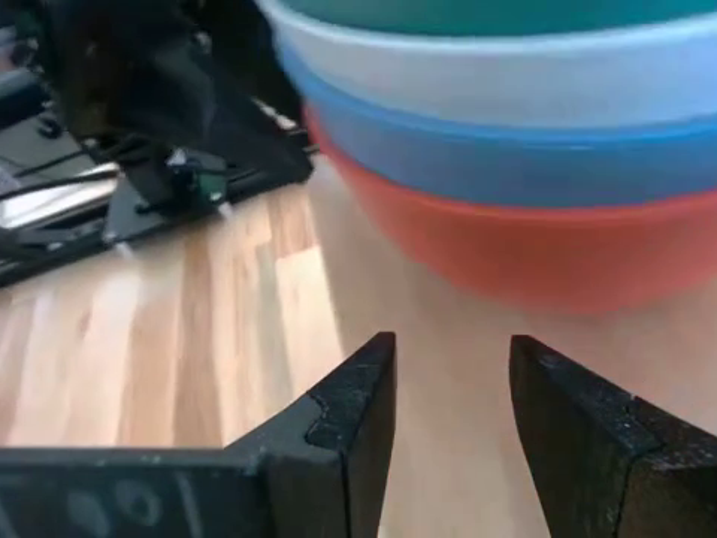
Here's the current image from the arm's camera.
Input: Guess how far pixel x=85, y=317 is from the lens.
Output: approximately 456 mm
Input: Guess how far pixel x=574, y=398 is from the lens.
Output: approximately 71 mm
Input: Guess how far pixel x=232, y=429 is from the lens.
Output: approximately 335 mm
Input: Guess how far pixel x=426, y=284 is from the lens.
Output: approximately 370 mm
Input: Guess how far pixel x=217, y=284 is from the lens.
Output: approximately 437 mm
Input: Guess how far pixel x=342, y=395 is from the lens.
Output: approximately 76 mm
